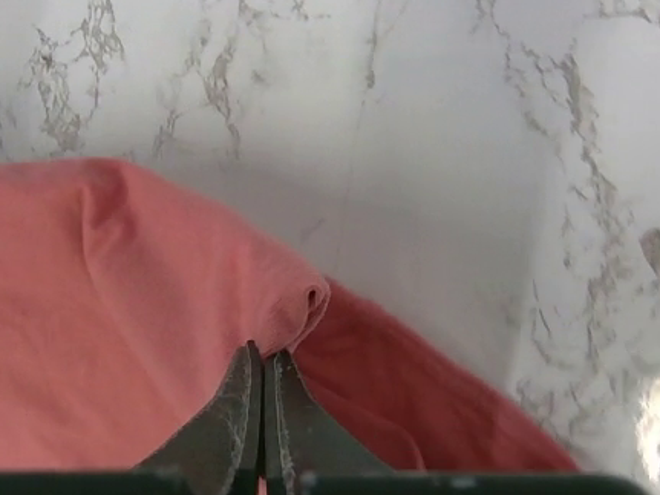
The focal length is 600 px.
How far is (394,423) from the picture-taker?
0.234m

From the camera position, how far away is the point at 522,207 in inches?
8.99

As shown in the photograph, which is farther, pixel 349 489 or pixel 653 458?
pixel 653 458

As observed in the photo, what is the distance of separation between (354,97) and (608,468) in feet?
0.557

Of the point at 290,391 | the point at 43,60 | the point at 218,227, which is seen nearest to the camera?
the point at 290,391

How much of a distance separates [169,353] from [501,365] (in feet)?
0.404

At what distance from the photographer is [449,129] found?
9.40 inches

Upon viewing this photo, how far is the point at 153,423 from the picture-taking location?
0.712 ft

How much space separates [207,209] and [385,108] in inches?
3.62

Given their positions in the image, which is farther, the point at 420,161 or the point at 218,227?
the point at 420,161

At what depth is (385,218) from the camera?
0.811 ft

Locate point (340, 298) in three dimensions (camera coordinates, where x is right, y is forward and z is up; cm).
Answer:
(0.4, 24.3, -2.1)

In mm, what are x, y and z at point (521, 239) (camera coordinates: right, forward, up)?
(70, 228, 2)

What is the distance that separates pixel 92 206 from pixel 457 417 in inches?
6.14

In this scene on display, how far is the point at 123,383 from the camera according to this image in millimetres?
219

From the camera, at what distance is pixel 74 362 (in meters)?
0.222

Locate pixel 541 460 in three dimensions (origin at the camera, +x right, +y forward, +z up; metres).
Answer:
(0.076, 0.217, -0.077)

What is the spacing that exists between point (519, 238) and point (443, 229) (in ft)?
0.093

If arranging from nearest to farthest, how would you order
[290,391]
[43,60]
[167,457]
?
[167,457] < [290,391] < [43,60]

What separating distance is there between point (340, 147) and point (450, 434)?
123mm

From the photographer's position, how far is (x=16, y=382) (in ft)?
0.750

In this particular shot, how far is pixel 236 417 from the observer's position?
96 millimetres

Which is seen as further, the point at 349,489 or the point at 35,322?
the point at 35,322
